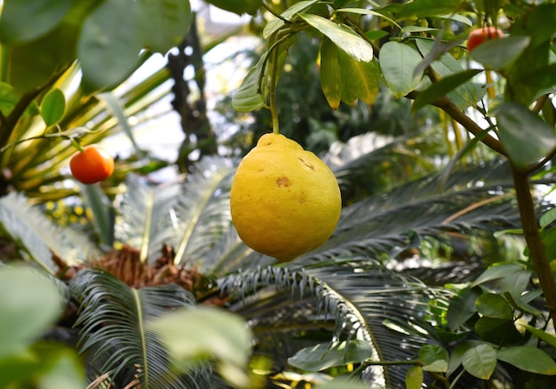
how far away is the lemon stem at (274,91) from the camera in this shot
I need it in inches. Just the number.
33.6

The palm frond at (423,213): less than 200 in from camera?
Yes

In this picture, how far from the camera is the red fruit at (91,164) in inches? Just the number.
43.9

